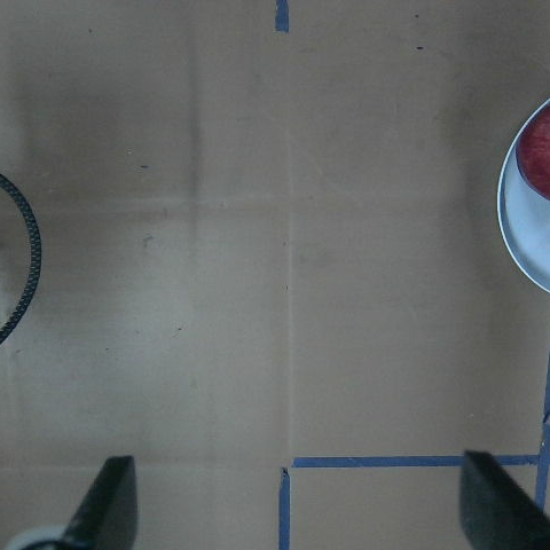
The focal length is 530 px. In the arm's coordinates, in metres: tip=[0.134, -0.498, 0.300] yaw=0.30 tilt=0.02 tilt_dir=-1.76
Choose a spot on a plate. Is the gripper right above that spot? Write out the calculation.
Plate: at (532, 220)
Where the gripper would land: (276, 300)
Gap right in the picture: about 0.211 m
Gap up in the picture: about 0.064 m
Picture right, in the arm's axes = (cos(yaw), sin(yaw)) = (cos(0.30), sin(0.30)) = (0.955, 0.296)
Picture up, in the arm's axes = (-sin(yaw), cos(yaw)) = (-0.296, 0.955)
Move = gap right * picture right + gap up * picture up = 0.211 * (0.955, 0.296) + 0.064 * (-0.296, 0.955) = (0.183, 0.124) m
Target = tip + move = (0.134, -0.498) + (0.183, 0.124) = (0.317, -0.374) m
Distance to move = sqrt(0.183^2 + 0.124^2) = 0.221 m
Lined up (within 0.02 m)? 0.221 >= 0.02, so no
